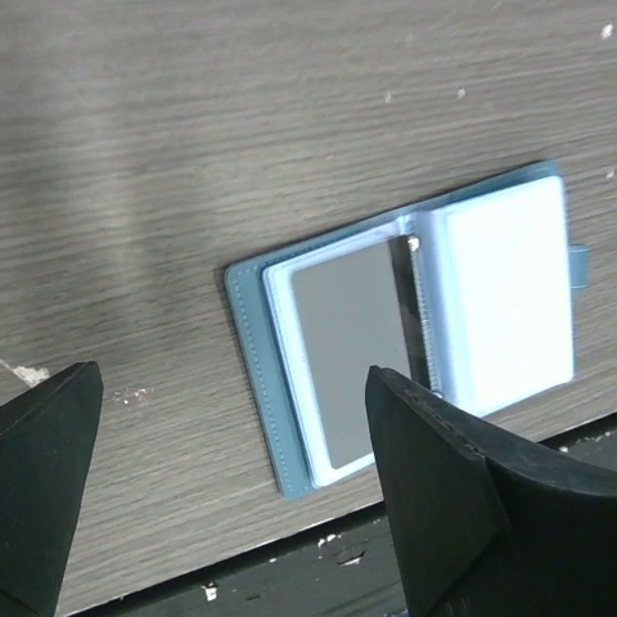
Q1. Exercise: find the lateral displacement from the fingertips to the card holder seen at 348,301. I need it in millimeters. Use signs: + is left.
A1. -45

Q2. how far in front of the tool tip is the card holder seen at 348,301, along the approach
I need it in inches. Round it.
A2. 2

